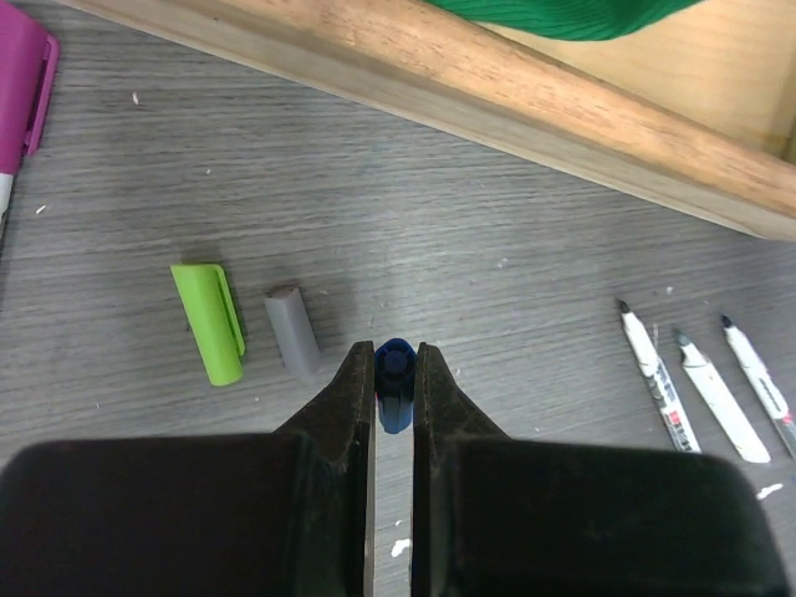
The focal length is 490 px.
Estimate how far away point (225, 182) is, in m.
0.155
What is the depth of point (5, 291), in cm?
14.2
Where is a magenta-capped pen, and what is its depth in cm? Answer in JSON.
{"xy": [29, 49], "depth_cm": 12.4}
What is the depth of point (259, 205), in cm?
16.1
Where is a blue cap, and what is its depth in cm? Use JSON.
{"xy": [396, 357], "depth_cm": 13.1}
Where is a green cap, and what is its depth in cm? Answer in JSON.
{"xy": [203, 286], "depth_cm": 15.0}
